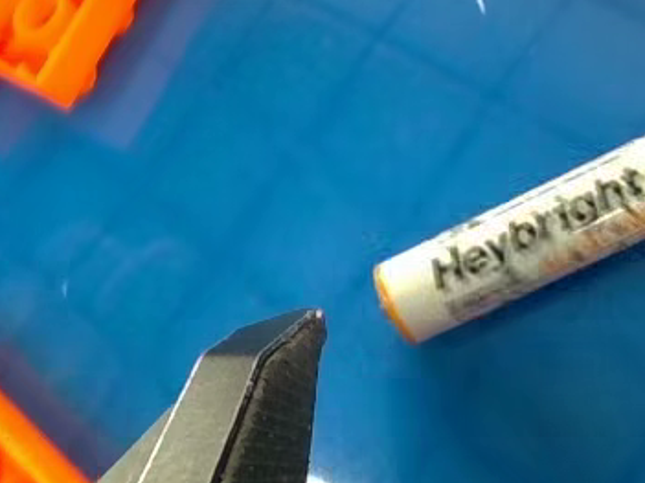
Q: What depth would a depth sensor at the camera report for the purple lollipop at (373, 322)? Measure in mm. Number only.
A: Can't see any purple lollipop
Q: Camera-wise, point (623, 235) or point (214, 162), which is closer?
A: point (623, 235)
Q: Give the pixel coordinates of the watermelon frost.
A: Watermelon frost not visible
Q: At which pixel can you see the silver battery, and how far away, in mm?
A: (541, 235), 104 mm
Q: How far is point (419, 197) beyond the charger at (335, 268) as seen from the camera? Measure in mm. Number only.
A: Not visible
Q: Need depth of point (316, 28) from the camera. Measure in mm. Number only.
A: 153
